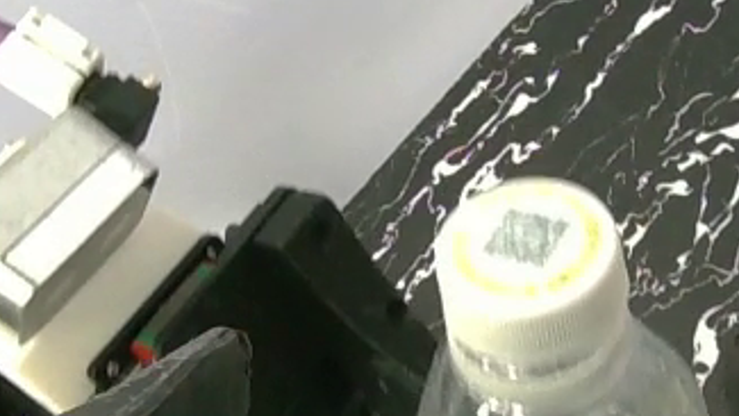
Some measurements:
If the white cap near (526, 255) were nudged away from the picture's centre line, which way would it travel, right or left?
right
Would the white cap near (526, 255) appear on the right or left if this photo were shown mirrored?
left
